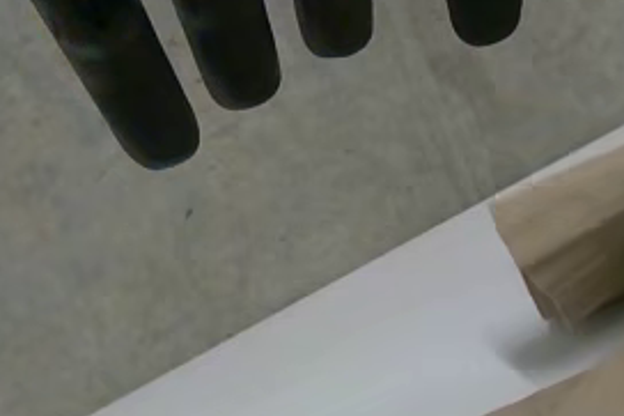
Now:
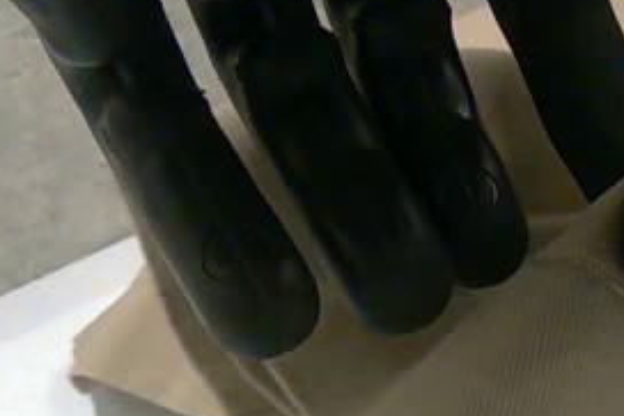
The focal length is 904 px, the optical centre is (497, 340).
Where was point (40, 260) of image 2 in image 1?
[232, 322]
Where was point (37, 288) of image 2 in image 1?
[238, 347]
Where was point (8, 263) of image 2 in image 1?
[206, 325]
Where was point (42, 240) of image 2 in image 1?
[233, 304]
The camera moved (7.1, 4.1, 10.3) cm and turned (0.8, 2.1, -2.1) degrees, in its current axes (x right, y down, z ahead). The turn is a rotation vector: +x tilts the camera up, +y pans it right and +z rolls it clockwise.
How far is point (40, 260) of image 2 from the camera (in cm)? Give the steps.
Match in image 1: (232, 322)
Lens distortion: small
Without the rotation = (232, 322) rotated by (-0.8, -2.1, 2.1) degrees = (196, 324)
Shift in x = 196 - 40 = 156 px
Pixels from centre = 196 - 497 = -301 px
Depth = (focal length · move right - pixels from centre · move ahead) / shift = (904 · 7.1 - (-301) · 10.3) / 156 = (6418.4 - (-3100.3)) / 156 = 9518.7 / 156 = 61.0 cm
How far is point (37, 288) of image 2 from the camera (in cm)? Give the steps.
Match in image 1: (238, 347)
Lens distortion: small
Without the rotation = (238, 347) rotated by (-0.8, -2.1, 2.1) degrees = (201, 350)
Shift in x = 201 - 37 = 164 px
Pixels from centre = 201 - 497 = -296 px
Depth = (focal length · move right - pixels from centre · move ahead) / shift = (904 · 7.1 - (-296) · 10.3) / 164 = (6418.4 - (-3048.8)) / 164 = 9467.2 / 164 = 57.7 cm
